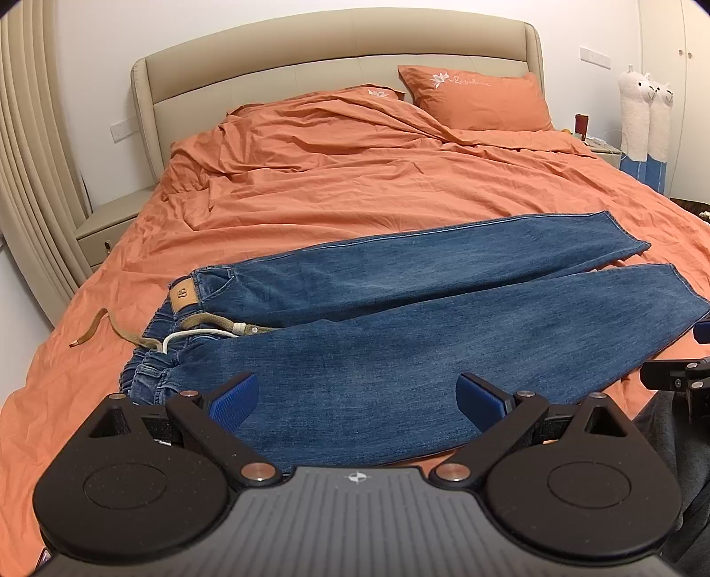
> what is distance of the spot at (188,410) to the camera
Approximately 8.2 centimetres
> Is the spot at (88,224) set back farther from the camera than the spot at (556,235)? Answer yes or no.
Yes
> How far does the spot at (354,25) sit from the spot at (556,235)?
Approximately 124.0 centimetres
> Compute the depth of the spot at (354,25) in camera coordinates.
Approximately 108.5 centimetres
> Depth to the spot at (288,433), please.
Approximately 30.6 centimetres
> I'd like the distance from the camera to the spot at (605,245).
Approximately 51.3 centimetres
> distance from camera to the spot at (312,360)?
Approximately 37.0 centimetres
